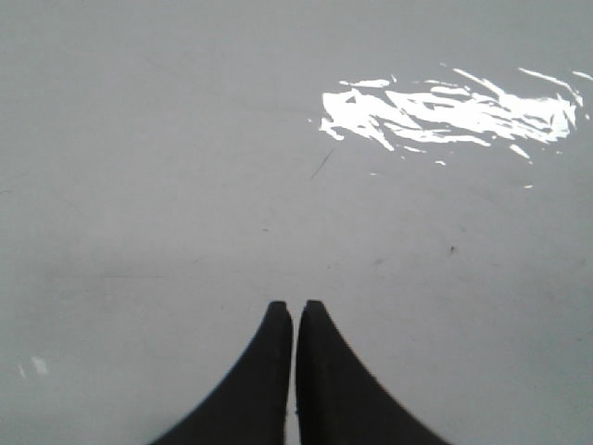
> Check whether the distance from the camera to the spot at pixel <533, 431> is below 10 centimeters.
No
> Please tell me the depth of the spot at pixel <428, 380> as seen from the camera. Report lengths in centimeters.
18.0
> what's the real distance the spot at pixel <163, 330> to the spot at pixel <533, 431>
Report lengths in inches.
5.8
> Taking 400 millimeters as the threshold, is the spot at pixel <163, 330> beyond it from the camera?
No
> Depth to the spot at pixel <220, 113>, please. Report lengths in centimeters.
20.3
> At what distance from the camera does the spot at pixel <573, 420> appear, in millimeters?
179
